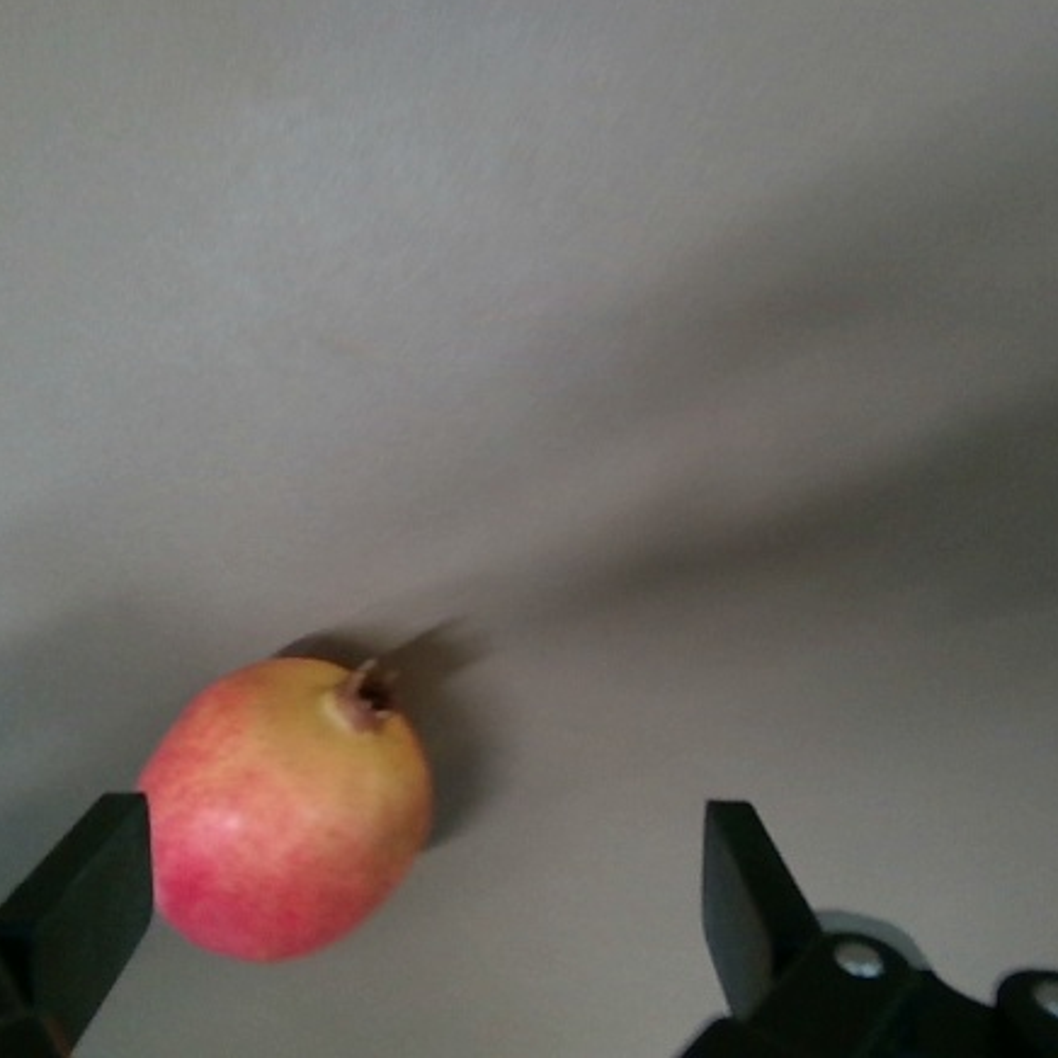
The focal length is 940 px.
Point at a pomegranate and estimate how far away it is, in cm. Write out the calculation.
Position in the image: (294, 806)
Opposite edges: (268, 661), (308, 952)
Apparent size = √((308 - 268)² + (952 - 661)²) = 294 px
Actual size ≈ 7.5 cm
Depth = focal length × actual size / apparent size = 940 × 7.5 / 294 = 24.0 cm
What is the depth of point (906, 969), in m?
0.103
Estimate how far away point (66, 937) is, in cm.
12.0
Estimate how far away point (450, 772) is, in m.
0.285
